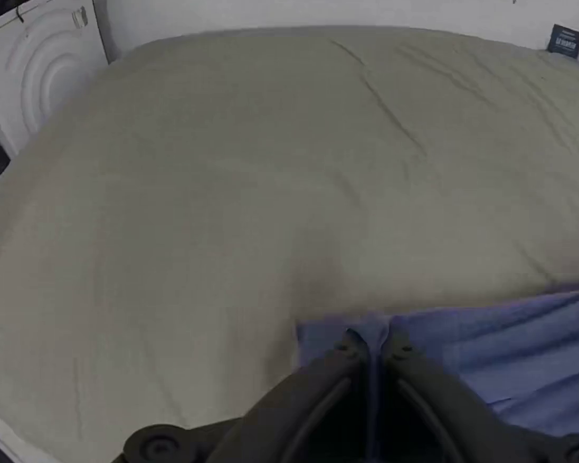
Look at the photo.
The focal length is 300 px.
Checking the spot at [163, 309] against the spot at [553, 18], the one with less depth is the spot at [163, 309].
In this photo, of the spot at [398, 68] and the spot at [239, 177], the one closer to the camera is the spot at [239, 177].
Between the spot at [262, 117] and the spot at [330, 280], the more distant from the lens is the spot at [262, 117].
In this image, the depth of the spot at [192, 61] is roughly 65.8 cm.
